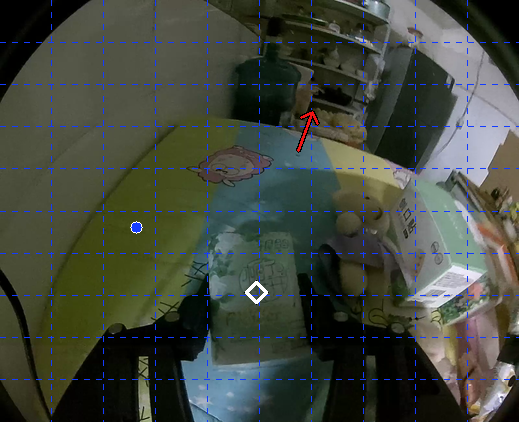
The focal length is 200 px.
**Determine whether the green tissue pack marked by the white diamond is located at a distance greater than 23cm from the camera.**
No.

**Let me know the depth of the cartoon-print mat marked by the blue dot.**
14.5cm.

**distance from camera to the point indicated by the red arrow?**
123.6cm.

